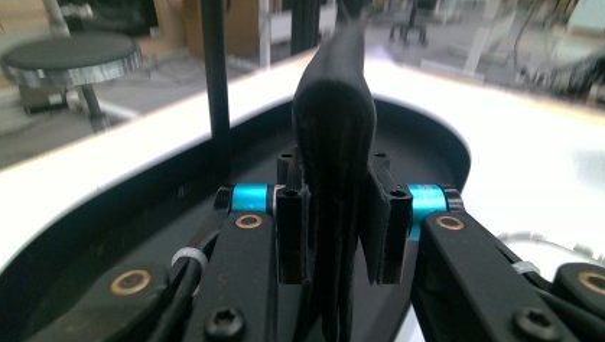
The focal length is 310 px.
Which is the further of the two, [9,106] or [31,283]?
[9,106]

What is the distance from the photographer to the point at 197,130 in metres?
0.30

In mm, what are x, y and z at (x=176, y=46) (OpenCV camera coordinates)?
(-974, -963, 2424)

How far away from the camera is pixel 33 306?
0.435ft

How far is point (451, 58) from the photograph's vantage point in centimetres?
268.3

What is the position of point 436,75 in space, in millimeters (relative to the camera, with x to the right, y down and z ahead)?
(201, -143, 467)

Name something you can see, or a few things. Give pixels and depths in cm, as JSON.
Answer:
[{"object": "glossy dark floor", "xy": [431, 143], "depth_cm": 25.7}]

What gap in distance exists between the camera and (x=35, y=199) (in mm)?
202

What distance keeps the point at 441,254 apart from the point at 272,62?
7.311 feet

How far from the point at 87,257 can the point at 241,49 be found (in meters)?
2.47

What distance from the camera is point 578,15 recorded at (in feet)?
11.52

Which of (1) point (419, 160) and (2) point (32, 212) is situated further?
(1) point (419, 160)

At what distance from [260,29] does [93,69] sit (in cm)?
139.5

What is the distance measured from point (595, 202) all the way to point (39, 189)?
39.2 cm

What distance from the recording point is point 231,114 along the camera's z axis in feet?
1.02

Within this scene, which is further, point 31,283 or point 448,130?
point 448,130

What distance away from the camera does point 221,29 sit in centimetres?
16.7

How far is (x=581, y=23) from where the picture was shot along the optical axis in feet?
11.55
